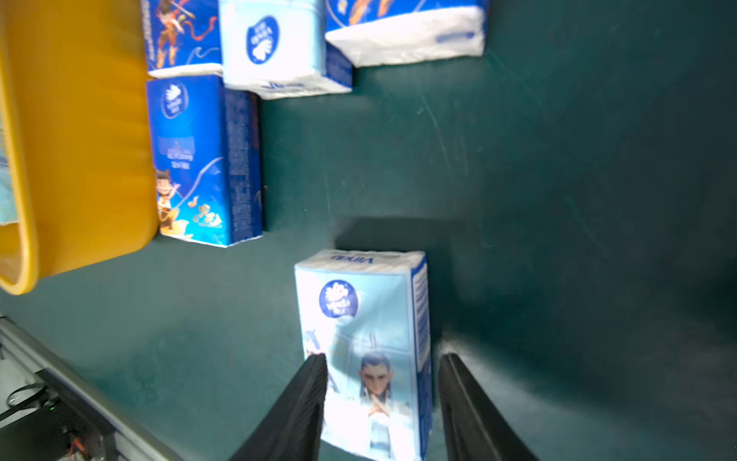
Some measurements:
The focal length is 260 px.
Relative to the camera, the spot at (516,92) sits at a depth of 91 millimetres.
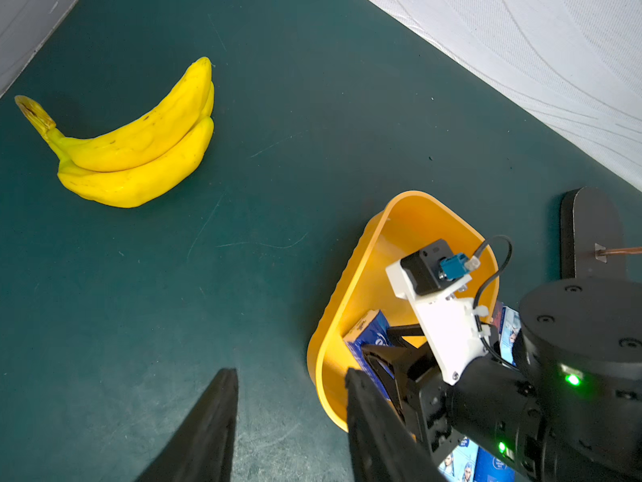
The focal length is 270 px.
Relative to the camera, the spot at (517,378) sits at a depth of 205 millimetres.
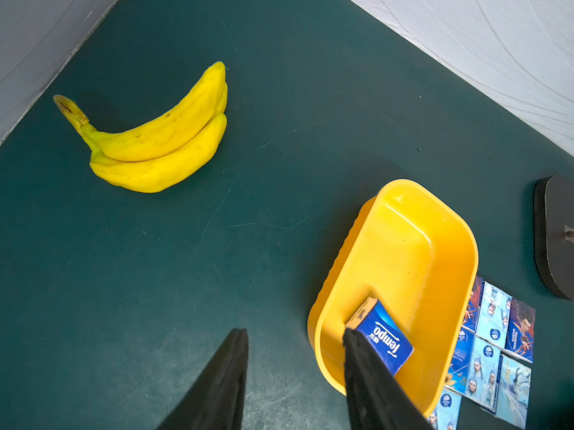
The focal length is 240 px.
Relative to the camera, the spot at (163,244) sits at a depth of 288 millimetres.
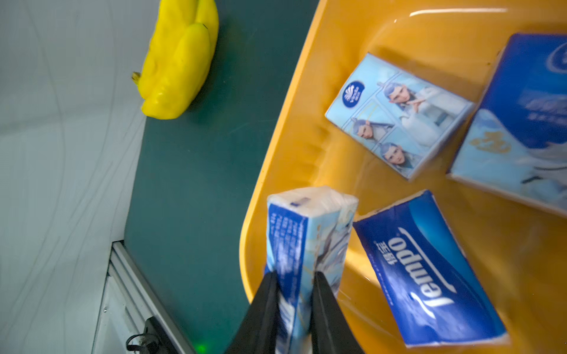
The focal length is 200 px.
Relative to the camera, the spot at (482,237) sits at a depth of 126 millimetres.
